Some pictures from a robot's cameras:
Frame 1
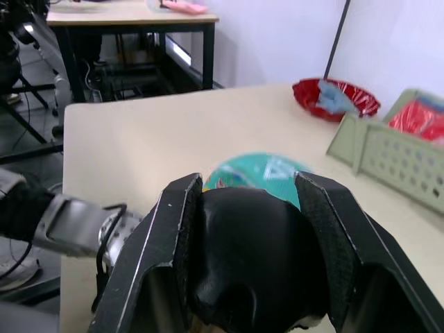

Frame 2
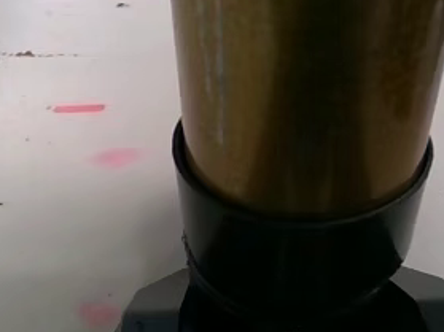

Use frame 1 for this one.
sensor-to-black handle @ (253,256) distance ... 6.7 centimeters
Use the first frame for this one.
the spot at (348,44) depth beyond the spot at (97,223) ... 57.1 centimeters
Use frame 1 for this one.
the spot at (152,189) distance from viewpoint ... 47.7 centimeters
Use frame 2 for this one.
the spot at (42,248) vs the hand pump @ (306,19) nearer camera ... the hand pump @ (306,19)
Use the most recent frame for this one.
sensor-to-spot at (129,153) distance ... 12.7 centimeters
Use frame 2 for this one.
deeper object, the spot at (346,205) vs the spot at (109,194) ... the spot at (109,194)
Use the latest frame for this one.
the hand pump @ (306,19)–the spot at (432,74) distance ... 1.5 centimeters
